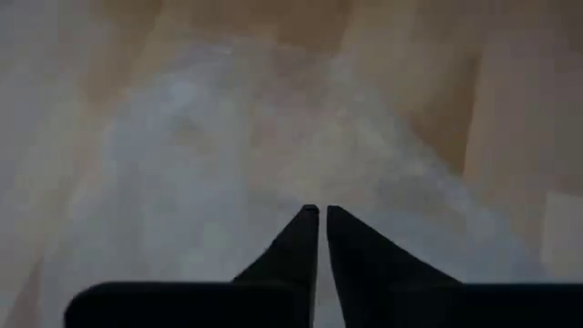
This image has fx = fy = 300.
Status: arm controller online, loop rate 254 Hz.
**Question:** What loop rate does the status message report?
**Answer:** The reported loop rate is 254 Hz.

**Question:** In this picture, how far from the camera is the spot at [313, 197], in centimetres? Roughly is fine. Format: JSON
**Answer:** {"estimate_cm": 16}

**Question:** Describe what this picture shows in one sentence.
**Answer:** A dim, blurry view past a black gripper shows a pale, whitish, sheet-like object on a brownish surface.

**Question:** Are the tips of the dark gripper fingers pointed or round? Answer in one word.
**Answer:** Pointed

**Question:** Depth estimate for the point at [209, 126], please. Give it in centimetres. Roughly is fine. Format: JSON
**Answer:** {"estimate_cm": 18}

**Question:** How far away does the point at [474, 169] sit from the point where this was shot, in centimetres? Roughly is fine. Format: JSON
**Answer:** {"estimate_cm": 16}

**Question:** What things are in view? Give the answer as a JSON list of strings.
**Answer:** ["black gripper", "pale sheet-like object", "brownish surface"]

